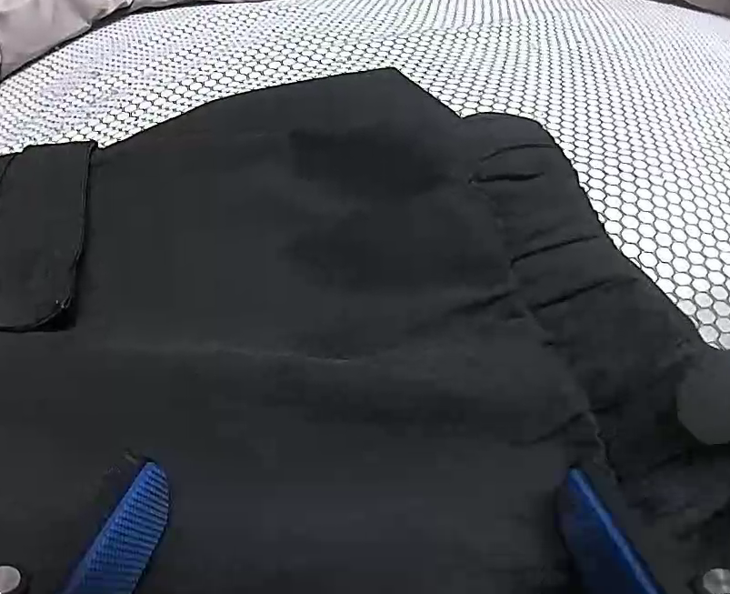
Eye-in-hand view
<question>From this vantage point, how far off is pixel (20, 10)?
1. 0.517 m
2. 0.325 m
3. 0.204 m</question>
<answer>1</answer>
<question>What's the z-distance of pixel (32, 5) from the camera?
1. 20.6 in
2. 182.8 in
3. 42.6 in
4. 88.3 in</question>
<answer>1</answer>
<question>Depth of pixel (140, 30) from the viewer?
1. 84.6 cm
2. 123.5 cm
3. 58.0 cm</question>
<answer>3</answer>
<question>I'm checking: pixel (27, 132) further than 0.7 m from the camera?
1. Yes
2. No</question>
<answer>2</answer>
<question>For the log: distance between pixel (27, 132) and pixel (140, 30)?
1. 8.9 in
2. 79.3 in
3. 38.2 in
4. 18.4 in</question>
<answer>1</answer>
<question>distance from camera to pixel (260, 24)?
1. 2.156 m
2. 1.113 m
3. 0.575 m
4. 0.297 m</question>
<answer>3</answer>
